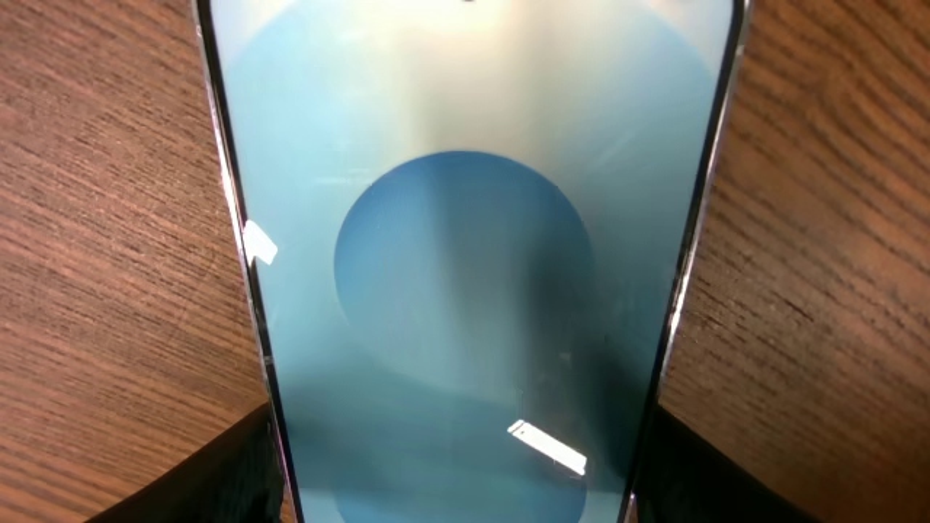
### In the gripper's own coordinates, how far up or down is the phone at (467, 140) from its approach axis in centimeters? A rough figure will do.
Up 6 cm

